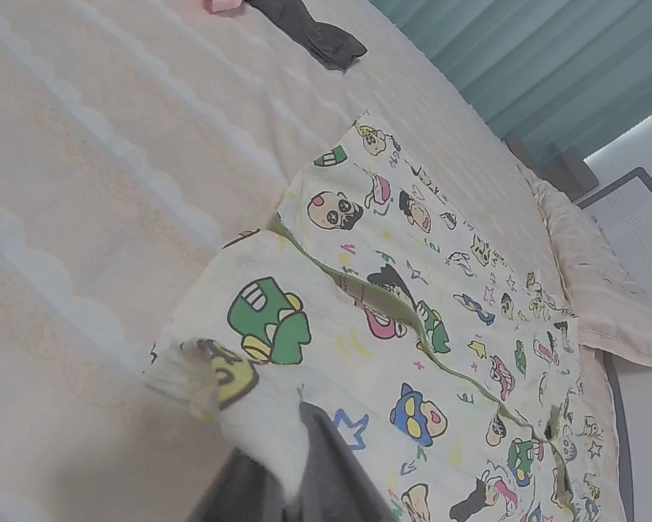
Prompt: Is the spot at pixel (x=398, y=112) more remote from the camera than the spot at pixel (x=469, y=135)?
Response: Nope

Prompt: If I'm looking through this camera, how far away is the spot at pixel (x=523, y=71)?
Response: 126.1 centimetres

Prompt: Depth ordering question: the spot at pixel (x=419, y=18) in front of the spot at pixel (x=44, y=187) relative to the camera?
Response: Nope

